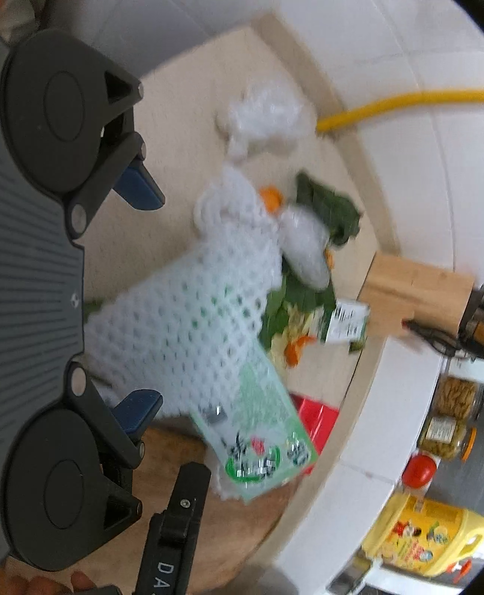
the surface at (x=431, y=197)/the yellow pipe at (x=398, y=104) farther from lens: surface at (x=431, y=197)
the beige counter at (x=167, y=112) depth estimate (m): 0.193
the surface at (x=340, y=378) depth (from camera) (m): 0.457
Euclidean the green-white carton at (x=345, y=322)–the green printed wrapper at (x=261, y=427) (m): 0.216
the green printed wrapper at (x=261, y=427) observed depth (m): 0.189
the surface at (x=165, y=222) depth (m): 0.209
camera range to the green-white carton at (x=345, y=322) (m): 0.346
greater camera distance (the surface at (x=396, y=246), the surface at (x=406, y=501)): surface at (x=396, y=246)
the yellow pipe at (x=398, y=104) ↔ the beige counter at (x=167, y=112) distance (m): 0.303
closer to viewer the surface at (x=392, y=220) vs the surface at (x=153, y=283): surface at (x=153, y=283)
